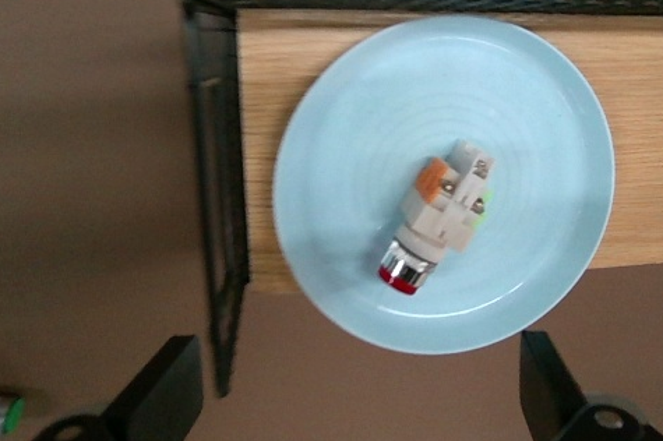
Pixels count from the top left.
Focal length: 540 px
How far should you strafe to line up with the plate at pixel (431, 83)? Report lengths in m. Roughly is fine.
0.03 to the right

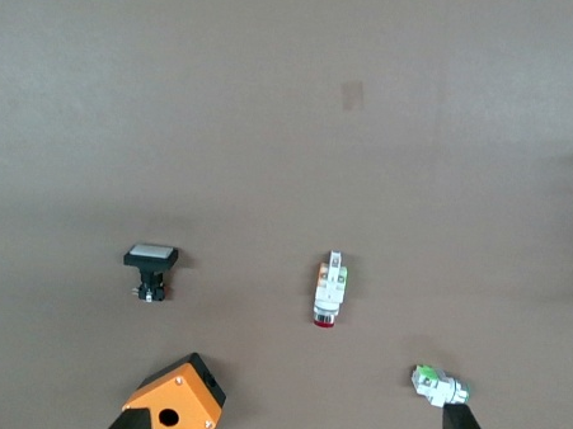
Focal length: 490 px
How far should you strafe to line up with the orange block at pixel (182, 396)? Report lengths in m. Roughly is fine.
0.15 to the left

